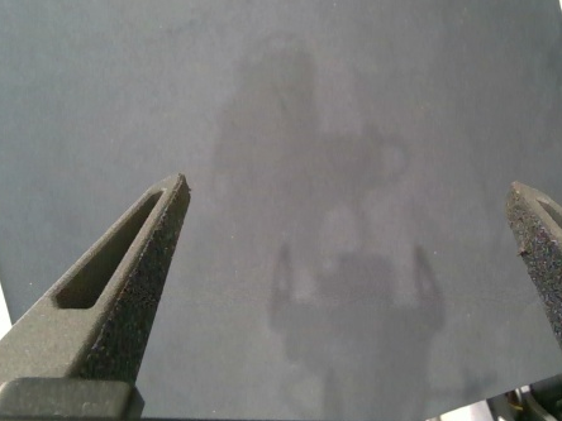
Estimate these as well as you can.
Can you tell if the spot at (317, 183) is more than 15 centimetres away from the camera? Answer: Yes.
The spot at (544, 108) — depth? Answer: 31.2 centimetres.
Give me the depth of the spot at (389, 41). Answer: 33.5 centimetres.
